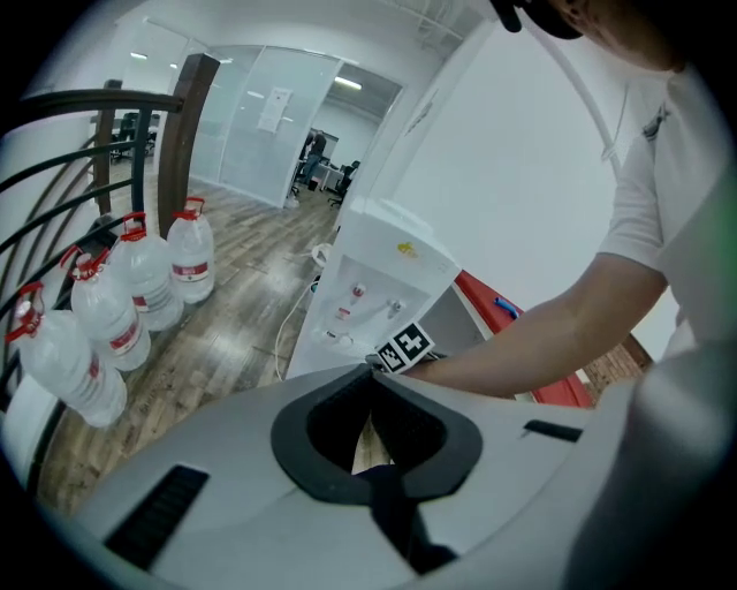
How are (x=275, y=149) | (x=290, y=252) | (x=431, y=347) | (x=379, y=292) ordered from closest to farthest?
(x=431, y=347)
(x=379, y=292)
(x=290, y=252)
(x=275, y=149)

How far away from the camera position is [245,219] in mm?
1684

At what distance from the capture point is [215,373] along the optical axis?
59.8 cm

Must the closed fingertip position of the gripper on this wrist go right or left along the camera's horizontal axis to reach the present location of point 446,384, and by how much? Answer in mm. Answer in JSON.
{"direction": "right", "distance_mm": 126}

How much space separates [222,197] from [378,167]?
225.0 centimetres

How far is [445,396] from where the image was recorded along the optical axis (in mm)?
69

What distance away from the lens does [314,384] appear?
0.253 feet

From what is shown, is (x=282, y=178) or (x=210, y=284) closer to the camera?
(x=210, y=284)

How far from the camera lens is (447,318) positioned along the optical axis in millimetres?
817

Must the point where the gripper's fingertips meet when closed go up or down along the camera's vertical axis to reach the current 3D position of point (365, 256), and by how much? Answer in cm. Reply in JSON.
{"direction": "up", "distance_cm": 13.2}

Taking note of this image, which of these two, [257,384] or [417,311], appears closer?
[417,311]

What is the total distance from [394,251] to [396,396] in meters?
0.315

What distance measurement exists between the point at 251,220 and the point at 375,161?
1800 mm

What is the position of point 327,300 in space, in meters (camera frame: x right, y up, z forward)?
(-0.114, -0.019, 0.451)

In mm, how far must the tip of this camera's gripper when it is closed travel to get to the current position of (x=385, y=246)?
285

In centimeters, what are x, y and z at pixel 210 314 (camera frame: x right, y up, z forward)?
(-90.9, -11.8, 77.8)

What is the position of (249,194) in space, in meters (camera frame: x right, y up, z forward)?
(-1.908, 1.559, 2.195)

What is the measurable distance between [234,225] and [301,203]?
1.794 m

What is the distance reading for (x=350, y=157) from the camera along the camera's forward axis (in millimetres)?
3789

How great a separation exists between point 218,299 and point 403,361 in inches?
45.31

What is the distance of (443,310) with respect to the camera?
2.781 ft

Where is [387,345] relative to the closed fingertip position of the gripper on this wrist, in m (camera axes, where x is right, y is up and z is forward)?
(0.023, -0.043, 0.202)

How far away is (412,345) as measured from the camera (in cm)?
30.3

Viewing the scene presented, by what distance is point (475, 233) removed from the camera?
75.2 centimetres

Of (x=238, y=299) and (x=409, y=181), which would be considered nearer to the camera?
(x=409, y=181)

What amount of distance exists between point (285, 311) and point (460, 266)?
1.046 metres

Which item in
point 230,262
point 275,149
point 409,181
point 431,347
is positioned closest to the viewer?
point 431,347
